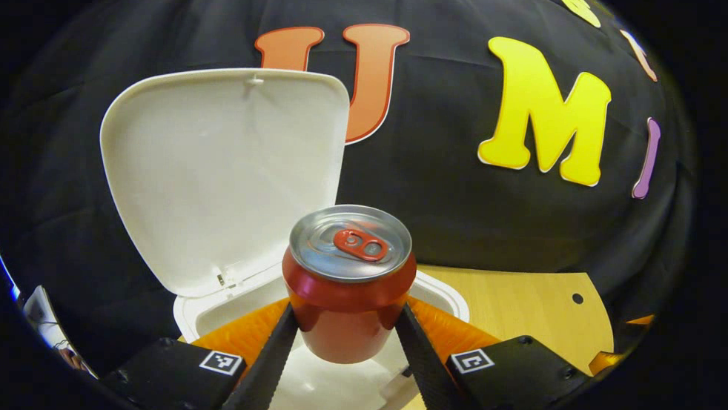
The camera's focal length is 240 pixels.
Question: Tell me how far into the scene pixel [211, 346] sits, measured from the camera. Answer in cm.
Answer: Pixel [211, 346] lies at roughly 6.8 centimetres from the camera.

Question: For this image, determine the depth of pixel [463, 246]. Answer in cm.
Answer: Measured from the camera, pixel [463, 246] is 47.0 centimetres away.

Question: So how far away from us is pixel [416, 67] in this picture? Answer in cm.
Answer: Pixel [416, 67] lies at roughly 32.2 centimetres from the camera.

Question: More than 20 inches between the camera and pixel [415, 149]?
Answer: no

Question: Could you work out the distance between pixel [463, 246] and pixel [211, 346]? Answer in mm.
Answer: The segment joining pixel [463, 246] and pixel [211, 346] has a length of 490 millimetres.

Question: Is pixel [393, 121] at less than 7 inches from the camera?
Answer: no

